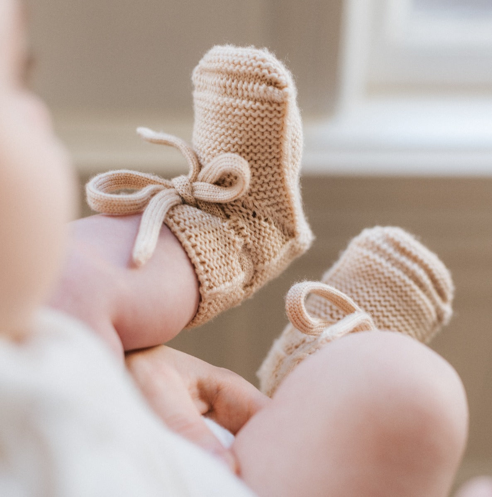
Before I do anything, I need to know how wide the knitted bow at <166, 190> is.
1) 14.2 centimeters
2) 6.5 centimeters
2
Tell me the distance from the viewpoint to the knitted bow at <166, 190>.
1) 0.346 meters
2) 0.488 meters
1
